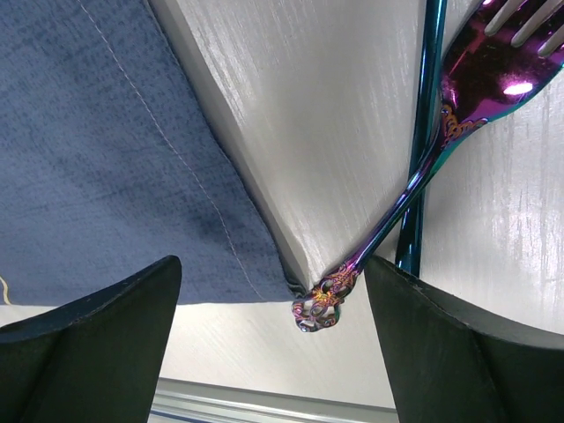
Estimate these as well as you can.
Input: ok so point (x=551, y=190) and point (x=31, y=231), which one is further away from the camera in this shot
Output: Point (x=31, y=231).
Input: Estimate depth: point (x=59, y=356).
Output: 2.6 inches.
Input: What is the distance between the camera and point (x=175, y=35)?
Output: 4.1 inches.
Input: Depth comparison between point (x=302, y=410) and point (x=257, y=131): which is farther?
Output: Point (x=302, y=410).
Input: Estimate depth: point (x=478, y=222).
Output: 4.7 inches.
